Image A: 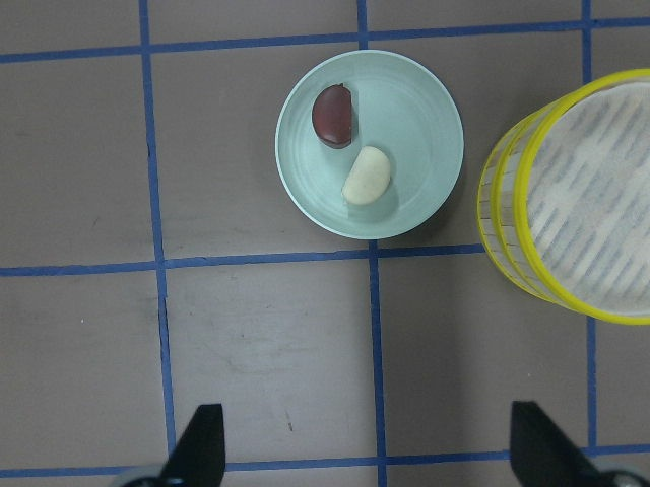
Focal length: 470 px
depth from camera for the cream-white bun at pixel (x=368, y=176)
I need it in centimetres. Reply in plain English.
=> 48.2 centimetres or so.
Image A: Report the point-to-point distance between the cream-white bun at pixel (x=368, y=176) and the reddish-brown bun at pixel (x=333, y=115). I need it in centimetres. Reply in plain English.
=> It comes to 7.1 centimetres.
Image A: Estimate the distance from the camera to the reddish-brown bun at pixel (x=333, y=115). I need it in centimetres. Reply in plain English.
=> Somewhere near 47.8 centimetres.
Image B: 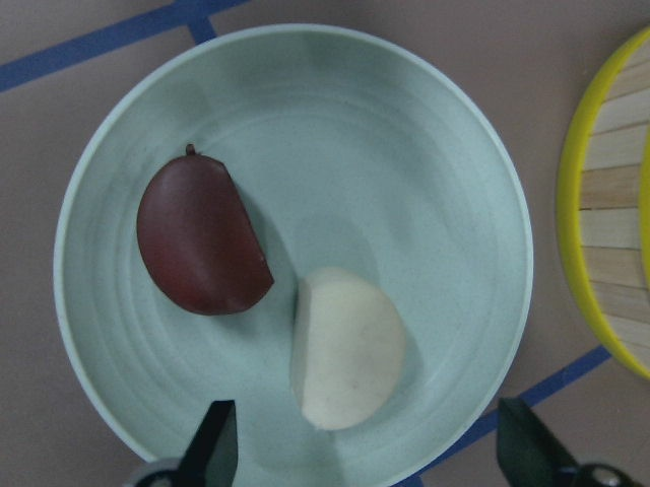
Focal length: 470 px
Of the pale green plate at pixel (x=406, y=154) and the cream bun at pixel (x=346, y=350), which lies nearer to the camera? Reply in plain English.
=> The closer one is the cream bun.
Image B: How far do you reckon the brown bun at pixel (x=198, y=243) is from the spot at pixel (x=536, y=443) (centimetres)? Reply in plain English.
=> approx 12.0 centimetres
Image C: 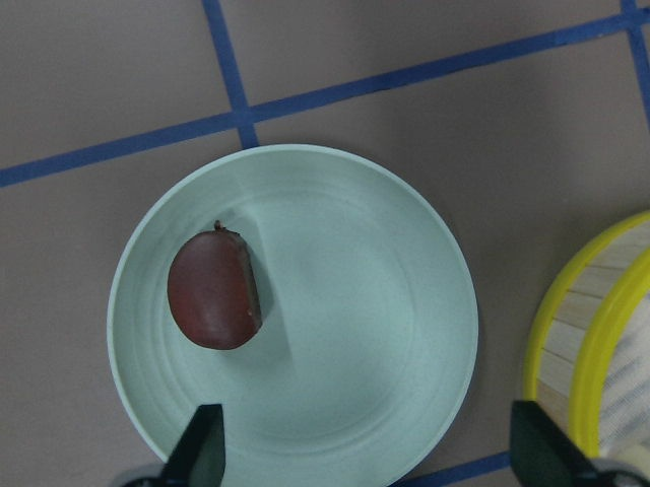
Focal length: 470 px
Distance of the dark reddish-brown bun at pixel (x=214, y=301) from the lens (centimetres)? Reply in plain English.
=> About 23.3 centimetres from the camera.
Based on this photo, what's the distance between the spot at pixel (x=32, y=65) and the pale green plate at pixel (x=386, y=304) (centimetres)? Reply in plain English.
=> Around 24.5 centimetres, point to point.
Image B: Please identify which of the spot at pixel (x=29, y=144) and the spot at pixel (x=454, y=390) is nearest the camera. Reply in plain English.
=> The nearer one is the spot at pixel (x=29, y=144).
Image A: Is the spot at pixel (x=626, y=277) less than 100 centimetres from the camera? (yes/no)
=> Yes
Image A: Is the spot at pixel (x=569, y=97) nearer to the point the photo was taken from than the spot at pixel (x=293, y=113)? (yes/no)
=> Yes
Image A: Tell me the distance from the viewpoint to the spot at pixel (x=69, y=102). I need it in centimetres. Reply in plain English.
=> That's 52.4 centimetres.
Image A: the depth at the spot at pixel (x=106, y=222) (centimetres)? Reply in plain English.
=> 53.0 centimetres, roughly.
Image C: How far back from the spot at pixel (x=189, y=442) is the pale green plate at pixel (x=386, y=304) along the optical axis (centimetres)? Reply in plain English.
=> 15.5 centimetres farther.
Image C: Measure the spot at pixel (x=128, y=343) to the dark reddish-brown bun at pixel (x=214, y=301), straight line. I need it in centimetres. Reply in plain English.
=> Just about 6.2 centimetres.
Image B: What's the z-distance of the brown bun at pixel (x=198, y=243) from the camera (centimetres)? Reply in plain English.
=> That's 16.5 centimetres.
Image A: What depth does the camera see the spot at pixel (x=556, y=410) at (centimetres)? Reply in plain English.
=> Maybe 53.1 centimetres.
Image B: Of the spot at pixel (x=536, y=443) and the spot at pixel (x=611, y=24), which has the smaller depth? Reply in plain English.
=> The spot at pixel (x=536, y=443) is in front.
